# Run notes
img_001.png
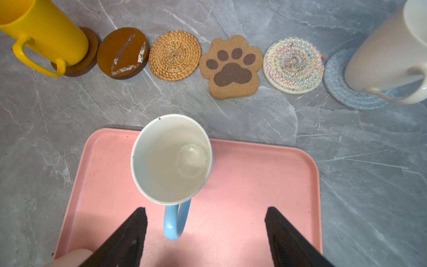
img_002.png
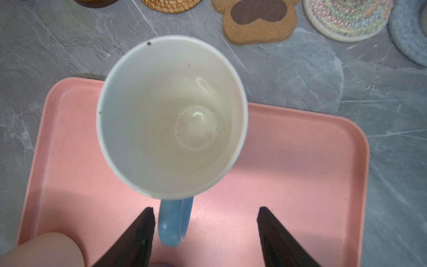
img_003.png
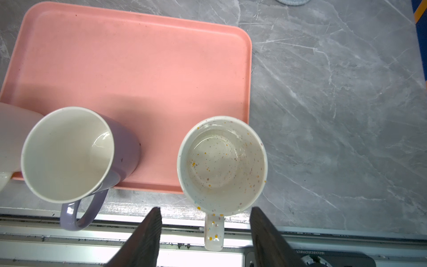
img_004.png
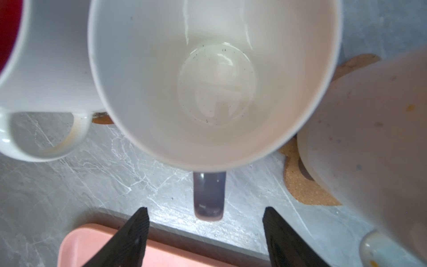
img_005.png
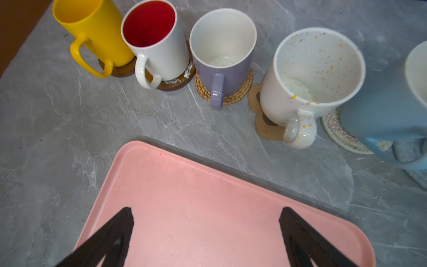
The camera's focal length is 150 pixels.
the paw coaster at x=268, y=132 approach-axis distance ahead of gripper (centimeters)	15.0
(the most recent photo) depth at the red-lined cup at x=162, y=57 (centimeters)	22.3
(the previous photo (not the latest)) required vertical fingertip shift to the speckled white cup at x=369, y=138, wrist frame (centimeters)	up by 5.9
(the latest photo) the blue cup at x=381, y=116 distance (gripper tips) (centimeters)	21.0
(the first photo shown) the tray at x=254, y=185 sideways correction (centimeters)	right by 7.3
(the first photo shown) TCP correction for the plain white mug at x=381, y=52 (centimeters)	right by 21.1 and up by 8.3
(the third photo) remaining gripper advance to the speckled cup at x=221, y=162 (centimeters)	12.5
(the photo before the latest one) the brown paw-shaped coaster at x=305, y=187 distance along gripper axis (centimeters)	3.4
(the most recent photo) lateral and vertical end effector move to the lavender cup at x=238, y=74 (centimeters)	right by 4.3 and up by 5.9
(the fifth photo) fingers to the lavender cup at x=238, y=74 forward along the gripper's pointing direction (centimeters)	14.8
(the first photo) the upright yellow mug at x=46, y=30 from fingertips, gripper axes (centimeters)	left by 25.3, up by 11.2 and forward by 21.8
